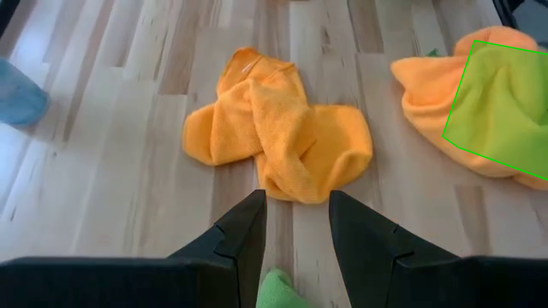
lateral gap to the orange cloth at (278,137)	8 mm left
